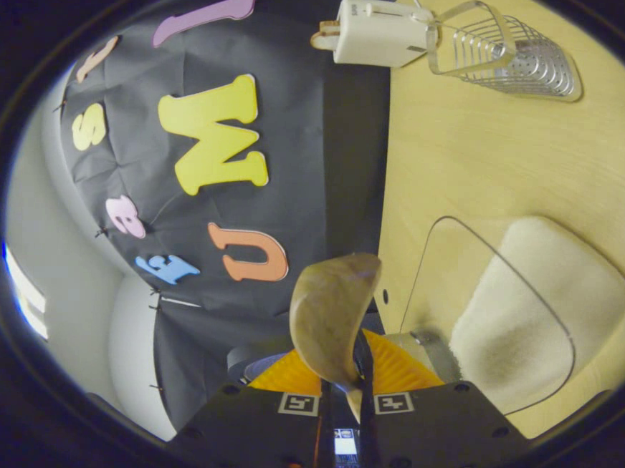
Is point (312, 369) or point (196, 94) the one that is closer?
point (312, 369)

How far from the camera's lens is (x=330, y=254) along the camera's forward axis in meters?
0.786

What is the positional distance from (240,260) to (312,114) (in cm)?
55.6

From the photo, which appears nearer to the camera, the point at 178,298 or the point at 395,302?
the point at 395,302

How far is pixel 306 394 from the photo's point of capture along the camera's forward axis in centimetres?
6.9

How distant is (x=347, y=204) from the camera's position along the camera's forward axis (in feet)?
2.276

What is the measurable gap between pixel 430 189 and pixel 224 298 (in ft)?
2.652

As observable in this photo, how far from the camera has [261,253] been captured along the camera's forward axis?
2.501 feet

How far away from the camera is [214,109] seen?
494 mm

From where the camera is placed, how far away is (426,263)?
0.453 meters

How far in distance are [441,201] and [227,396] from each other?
0.440 meters

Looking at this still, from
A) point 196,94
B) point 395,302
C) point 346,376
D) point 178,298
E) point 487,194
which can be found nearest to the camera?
point 346,376

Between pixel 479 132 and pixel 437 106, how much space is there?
128mm

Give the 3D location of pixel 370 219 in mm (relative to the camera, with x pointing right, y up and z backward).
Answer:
(183, 55, -738)

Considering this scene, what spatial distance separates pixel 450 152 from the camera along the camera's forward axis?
0.331 meters

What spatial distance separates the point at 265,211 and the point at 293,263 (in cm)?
22.7

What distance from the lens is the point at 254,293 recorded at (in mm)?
838

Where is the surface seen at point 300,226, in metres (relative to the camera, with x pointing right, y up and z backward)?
(-0.036, 0.027, -0.719)

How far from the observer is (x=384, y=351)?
0.104 meters

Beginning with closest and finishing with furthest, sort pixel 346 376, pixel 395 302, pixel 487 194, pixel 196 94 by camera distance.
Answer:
pixel 346 376
pixel 487 194
pixel 196 94
pixel 395 302

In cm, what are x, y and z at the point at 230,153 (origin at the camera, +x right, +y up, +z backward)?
(-22.2, 24.4, -57.4)

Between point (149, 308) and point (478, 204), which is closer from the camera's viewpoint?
point (478, 204)

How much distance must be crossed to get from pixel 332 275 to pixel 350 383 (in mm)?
59
